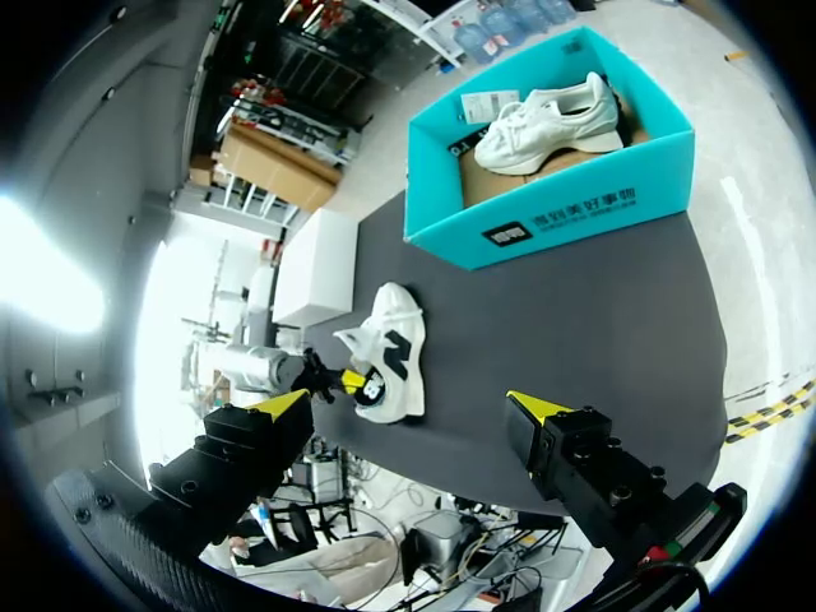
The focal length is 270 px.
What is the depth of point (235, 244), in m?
4.125
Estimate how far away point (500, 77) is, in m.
0.326
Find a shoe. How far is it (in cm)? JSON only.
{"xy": [386, 344], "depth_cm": 49.0}
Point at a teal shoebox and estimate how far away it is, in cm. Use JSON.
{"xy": [533, 213], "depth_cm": 28.6}
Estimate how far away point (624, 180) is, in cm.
19.5
